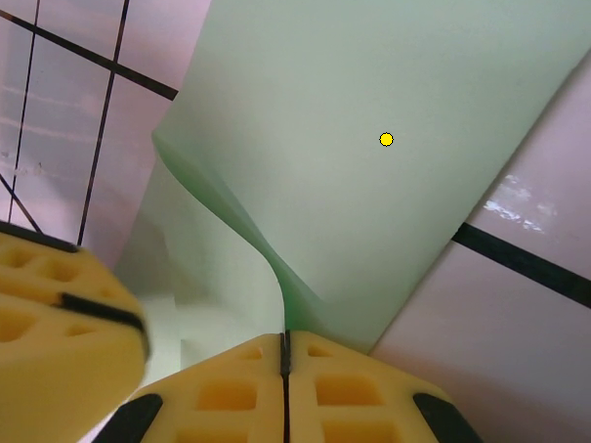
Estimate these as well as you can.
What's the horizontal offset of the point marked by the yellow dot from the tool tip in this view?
right 21mm

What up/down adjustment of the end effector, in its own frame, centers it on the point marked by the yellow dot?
up 50mm

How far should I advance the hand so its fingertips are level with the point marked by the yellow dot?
11mm

